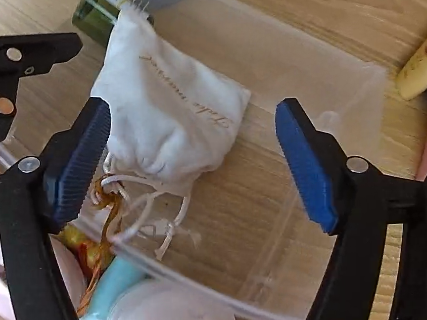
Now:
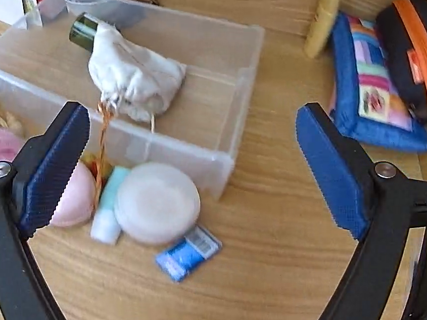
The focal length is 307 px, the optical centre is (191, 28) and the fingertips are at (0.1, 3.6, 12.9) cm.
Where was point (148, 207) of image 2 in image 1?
out of view
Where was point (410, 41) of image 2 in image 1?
out of view
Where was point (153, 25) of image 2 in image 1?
[208, 16]
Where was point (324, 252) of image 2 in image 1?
out of view
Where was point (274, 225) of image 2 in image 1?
out of view
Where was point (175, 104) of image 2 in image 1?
[224, 153]
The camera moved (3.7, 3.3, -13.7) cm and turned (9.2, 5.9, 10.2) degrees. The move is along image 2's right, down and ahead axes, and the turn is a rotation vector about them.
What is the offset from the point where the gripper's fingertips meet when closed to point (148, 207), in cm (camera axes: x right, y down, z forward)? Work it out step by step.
Match in image 1: out of view, so can't triangulate
Depth by eye ~ 19.8 cm
Right of the camera ~ -3.1 cm
Down from the camera ~ 13.4 cm
From the fingertips = (right, down, depth) - fingertips = (-3.1, 13.4, 19.8) - (0.1, 3.6, 12.9) = (-3.2, 9.8, 6.9) cm
Between the fingers? no
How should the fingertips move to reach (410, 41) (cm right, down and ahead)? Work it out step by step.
Match in image 1: out of view, so can't triangulate
Depth by eye ~ 25.8 cm
Right of the camera ~ 22.8 cm
Down from the camera ~ 1.4 cm
From the fingertips = (right, down, depth) - fingertips = (22.8, 1.4, 25.8) - (0.1, 3.6, 12.9) = (22.7, -2.2, 12.9) cm
Between the fingers? no
